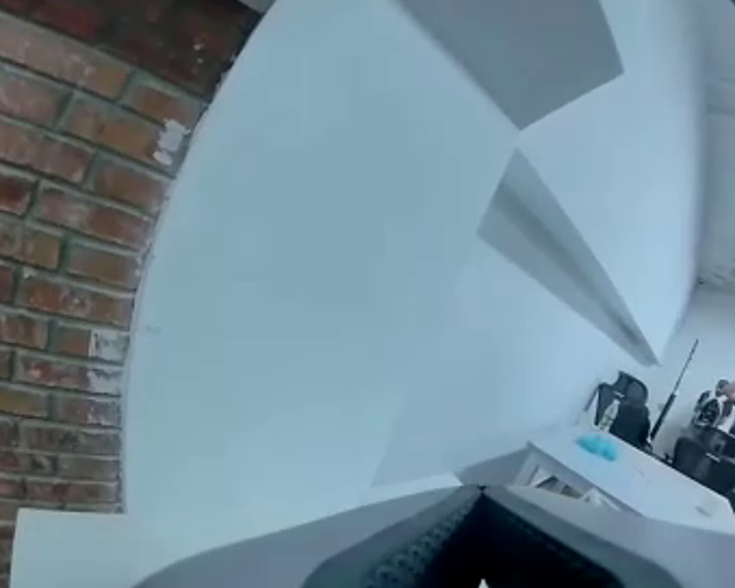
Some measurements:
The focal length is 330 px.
Prompt: How much more distant than pixel 200,328 is pixel 488,233 in mm? Return JSON.
Response: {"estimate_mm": 472}

Prompt: How far away does pixel 684,194 sit from the point where this was shot in mm? Return JSON.
Response: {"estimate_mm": 1428}

Prompt: Please compute the straight-line distance between pixel 200,328 and pixel 716,239. Use mm. Return JSON.
Response: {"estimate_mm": 4632}

